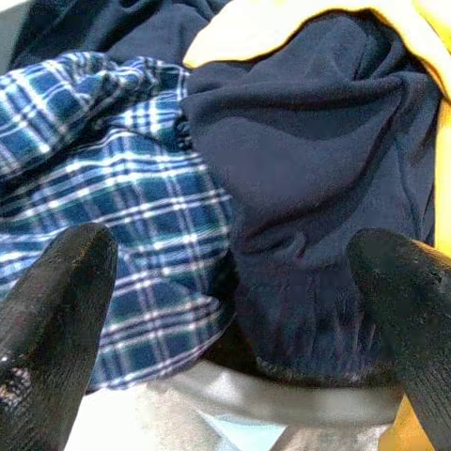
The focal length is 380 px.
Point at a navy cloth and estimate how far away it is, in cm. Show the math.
Position in the image: (316, 132)
Edges: (232, 229), (433, 176)
Span in the image = sqrt((433 - 232)^2 + (229 - 176)^2) = 208 px
Actual span ≈ 7.9 cm
Depth = focal length * actual span / span in the image = 380 * 7.9 / 208 = 14.4 cm
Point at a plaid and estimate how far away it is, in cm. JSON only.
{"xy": [66, 143], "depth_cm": 15.6}
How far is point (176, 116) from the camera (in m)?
0.17
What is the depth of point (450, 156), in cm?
14.4
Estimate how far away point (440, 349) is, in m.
0.07
